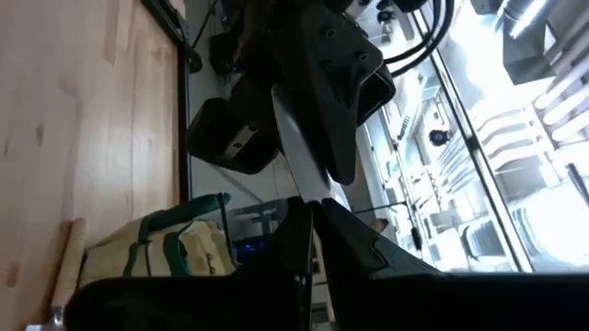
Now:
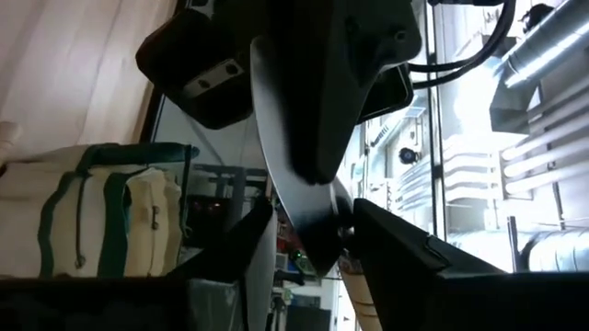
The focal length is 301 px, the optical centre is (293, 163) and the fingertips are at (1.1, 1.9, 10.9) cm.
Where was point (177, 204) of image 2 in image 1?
[224, 246]
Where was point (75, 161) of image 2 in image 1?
[135, 233]
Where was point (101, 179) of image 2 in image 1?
[159, 242]
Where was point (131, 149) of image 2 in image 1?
[175, 211]
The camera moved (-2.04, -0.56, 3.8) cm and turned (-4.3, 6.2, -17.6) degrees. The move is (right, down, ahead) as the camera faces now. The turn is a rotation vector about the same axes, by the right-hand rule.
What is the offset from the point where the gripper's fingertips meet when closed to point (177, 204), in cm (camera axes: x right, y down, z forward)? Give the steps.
Match in image 1: (224, 246)
Lens distortion: small
Corrected for the turn = (224, 246) rotated by (4.3, -6.2, 17.6) degrees = (171, 195)
Shift in y = 195 - 204 = -9 px, too small to triangulate
Estimated depth ≈ 33.0 cm
Right of the camera = (x - centre x) × depth / focal length = (177 - 293) × 33.0 / 301 = -12.7 cm
Down from the camera = (y - centre y) × depth / focal length = (204 - 163) × 33.0 / 301 = 4.5 cm
Offset = (right, down, depth) - fingertips = (-12.7, 4.5, 33.0) - (1.1, 1.9, 10.9) = (-13.8, 2.6, 22.1) cm
Between the fingers? no
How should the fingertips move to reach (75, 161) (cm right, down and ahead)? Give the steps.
Match in image 1: (135, 233)
Lens distortion: small
Corrected for the turn = (135, 233) rotated by (4.3, -6.2, 17.6) degrees = (81, 155)
Shift in x = 81 - 75 = 6 px, too small to triangulate
Estimated depth ≈ 25.5 cm
Right of the camera ≈ -18.7 cm
Down from the camera ≈ -0.2 cm
Offset = (right, down, depth) - fingertips = (-18.7, -0.2, 25.5) - (1.1, 1.9, 10.9) = (-19.8, -2.1, 14.6) cm
Between the fingers? no
